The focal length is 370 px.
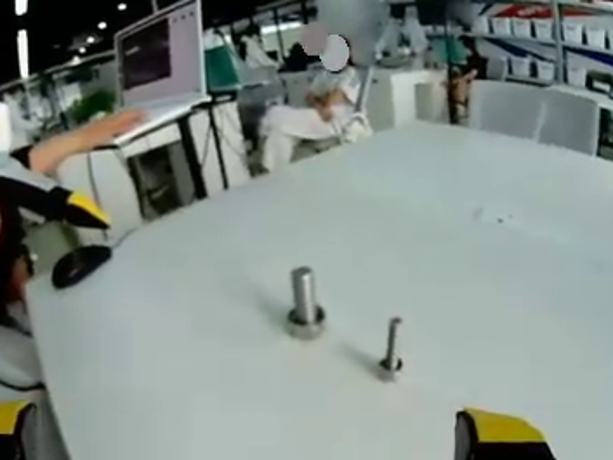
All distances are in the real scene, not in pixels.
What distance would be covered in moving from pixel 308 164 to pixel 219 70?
1270mm

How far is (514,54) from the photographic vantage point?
12.826ft

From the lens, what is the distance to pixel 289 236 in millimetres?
527

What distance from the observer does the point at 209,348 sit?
332 mm

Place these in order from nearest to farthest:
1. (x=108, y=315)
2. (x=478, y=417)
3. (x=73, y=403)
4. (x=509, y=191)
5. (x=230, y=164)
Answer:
1. (x=478, y=417)
2. (x=73, y=403)
3. (x=108, y=315)
4. (x=509, y=191)
5. (x=230, y=164)

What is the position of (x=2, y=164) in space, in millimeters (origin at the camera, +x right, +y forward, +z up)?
(-272, 249, 67)

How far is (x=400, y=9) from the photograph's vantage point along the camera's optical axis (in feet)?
12.977

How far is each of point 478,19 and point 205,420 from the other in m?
5.290

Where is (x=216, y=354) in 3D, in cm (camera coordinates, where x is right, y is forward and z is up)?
(-8.2, 32.3, -11.7)

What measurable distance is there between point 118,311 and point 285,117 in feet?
7.581

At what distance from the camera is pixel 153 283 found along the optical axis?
1.454ft

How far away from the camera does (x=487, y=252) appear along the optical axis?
1.444 ft

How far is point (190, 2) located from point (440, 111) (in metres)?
3.957

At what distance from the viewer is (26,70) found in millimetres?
3456

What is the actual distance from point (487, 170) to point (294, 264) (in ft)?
1.688

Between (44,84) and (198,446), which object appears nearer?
(198,446)

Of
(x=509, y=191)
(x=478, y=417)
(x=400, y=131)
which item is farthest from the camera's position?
(x=400, y=131)

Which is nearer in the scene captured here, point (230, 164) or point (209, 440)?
point (209, 440)

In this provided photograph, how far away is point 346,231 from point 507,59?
492.6 centimetres

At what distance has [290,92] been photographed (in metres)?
4.033

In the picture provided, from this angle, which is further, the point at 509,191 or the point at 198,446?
the point at 509,191

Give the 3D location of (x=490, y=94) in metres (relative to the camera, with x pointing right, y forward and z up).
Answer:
(0.628, 1.056, 0.444)

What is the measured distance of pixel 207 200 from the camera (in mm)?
706
